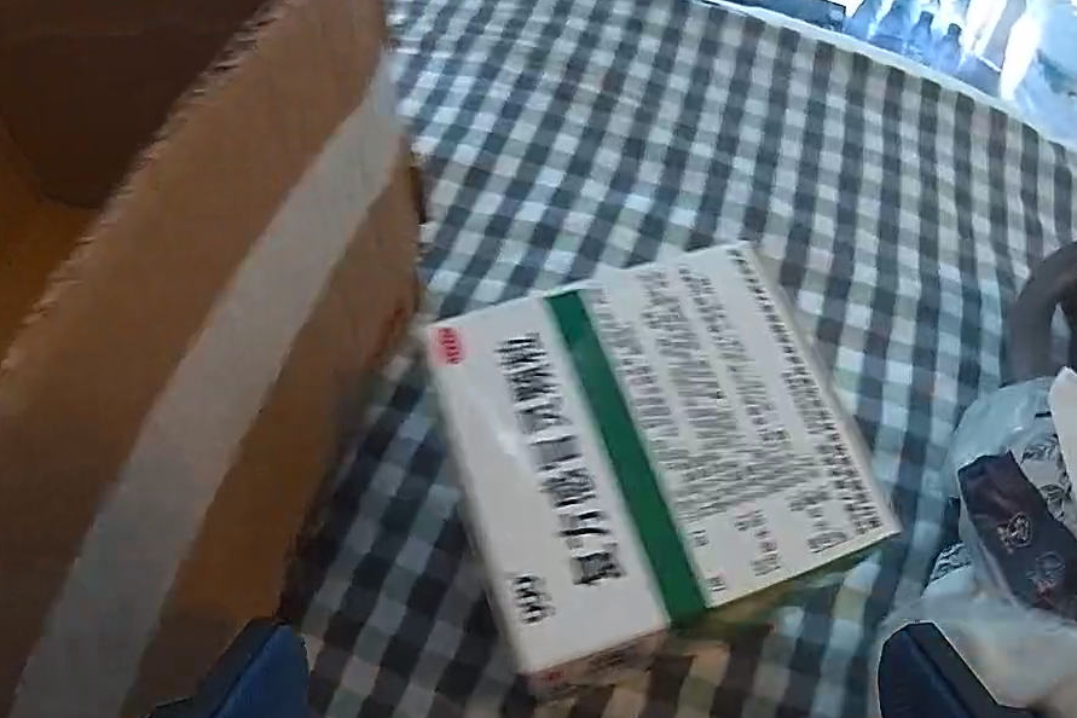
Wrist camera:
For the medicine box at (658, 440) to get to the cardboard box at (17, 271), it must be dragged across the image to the left.
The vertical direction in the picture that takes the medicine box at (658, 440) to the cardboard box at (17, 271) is up.
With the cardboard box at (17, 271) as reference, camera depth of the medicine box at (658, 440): closer.
